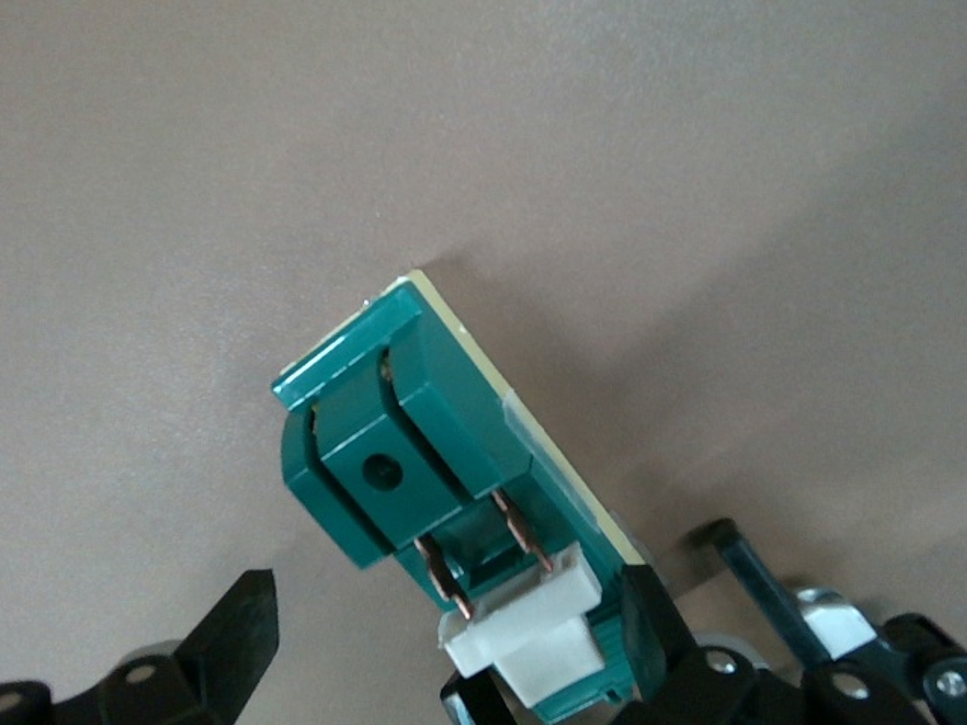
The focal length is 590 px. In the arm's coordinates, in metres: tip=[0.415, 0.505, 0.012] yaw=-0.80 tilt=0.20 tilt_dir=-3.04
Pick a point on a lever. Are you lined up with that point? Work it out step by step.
Lever: at (528, 642)
Spot straight below the gripper: (448, 577)
Offset right in the picture ≈ 0.023 m
Offset up in the picture ≈ 0.005 m (measured parallel to the ground, though from here the point appears below the landing spot)
Picture right, in the arm's axes = (cos(yaw), sin(yaw)) = (cos(-0.80), sin(-0.80)) = (0.697, -0.717)
Picture up, in the arm's axes = (-sin(yaw), cos(yaw)) = (0.717, 0.697)
Move = offset right · picture right + offset up · picture up = 0.023 · (0.697, -0.717) + 0.005 · (0.717, 0.697) = (0.020, -0.013) m
New position = tip + move = (0.415, 0.505) + (0.020, -0.013) = (0.435, 0.492) m
Distance to move = √(0.020² + (-0.013)²) = 0.024 m
Lined up (within 0.02 m)? 0.024 ≥ 0.02, so no
